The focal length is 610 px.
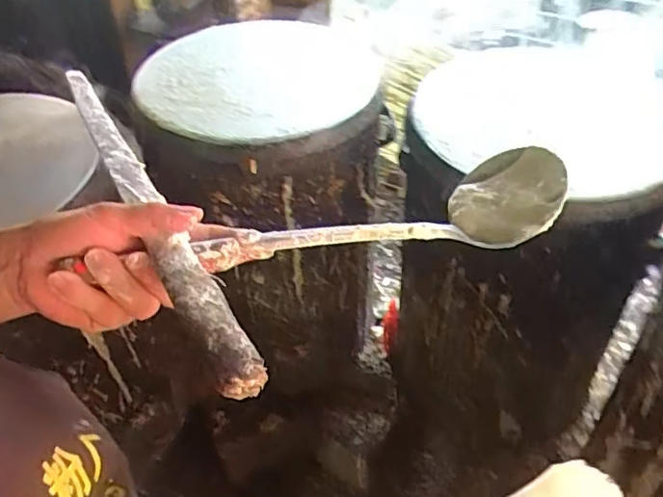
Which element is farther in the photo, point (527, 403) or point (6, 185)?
point (527, 403)

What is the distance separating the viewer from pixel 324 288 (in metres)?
1.03

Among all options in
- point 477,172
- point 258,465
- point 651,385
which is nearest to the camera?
point 477,172

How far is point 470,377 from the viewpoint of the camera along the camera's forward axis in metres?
1.02

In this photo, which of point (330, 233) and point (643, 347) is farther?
point (643, 347)

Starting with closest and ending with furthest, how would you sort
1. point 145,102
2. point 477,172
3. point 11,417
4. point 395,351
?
point 11,417
point 477,172
point 145,102
point 395,351

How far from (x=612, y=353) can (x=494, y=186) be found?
1.22 m

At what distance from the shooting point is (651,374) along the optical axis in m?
0.70

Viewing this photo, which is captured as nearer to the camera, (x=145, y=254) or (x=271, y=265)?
(x=145, y=254)

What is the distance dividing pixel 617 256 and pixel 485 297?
0.20 meters

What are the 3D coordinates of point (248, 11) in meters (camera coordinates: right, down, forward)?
(-0.170, -0.486, 1.244)

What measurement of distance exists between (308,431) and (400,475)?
242 mm

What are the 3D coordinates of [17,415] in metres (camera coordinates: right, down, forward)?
(-0.162, 0.087, 0.315)

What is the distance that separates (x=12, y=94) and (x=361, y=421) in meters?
0.89

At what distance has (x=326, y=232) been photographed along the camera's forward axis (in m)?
0.42

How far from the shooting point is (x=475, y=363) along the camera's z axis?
0.99 meters

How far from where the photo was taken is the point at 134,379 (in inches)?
39.04

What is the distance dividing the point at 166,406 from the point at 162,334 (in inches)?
6.26

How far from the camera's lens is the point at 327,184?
89.8 centimetres

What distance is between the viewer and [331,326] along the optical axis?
1174mm

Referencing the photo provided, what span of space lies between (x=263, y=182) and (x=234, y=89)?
0.578 ft

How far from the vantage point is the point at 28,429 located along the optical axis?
312mm

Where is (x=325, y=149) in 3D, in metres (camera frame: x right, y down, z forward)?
(-0.009, -0.138, 0.848)
